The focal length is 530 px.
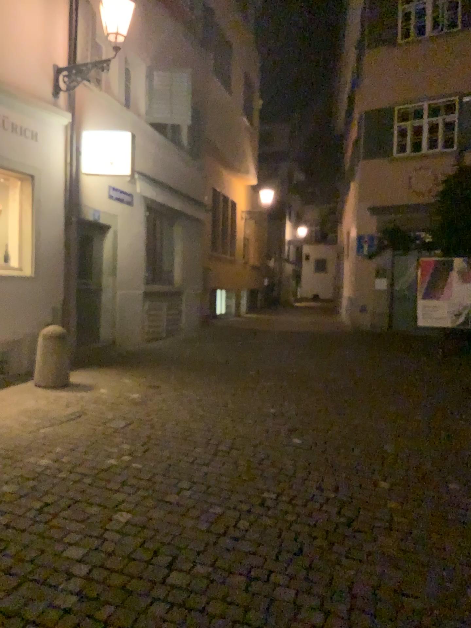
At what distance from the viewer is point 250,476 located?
3834 millimetres

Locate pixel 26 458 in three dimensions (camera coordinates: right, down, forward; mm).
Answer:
(-1499, 1095, 3840)

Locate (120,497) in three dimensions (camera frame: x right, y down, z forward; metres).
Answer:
(-0.71, 1.19, 3.32)

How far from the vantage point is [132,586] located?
2.46 m

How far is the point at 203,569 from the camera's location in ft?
8.64

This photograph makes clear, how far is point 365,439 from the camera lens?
490cm

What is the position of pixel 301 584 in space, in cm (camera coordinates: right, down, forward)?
(33, 134, 258)

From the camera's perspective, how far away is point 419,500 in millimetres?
3682

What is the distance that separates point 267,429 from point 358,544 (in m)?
2.01

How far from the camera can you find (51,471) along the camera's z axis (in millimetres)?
3652

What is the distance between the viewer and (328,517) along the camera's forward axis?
3.29 metres

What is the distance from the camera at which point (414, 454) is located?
4605 millimetres

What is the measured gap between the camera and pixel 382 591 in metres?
2.59

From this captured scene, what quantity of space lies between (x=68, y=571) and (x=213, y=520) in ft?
2.93
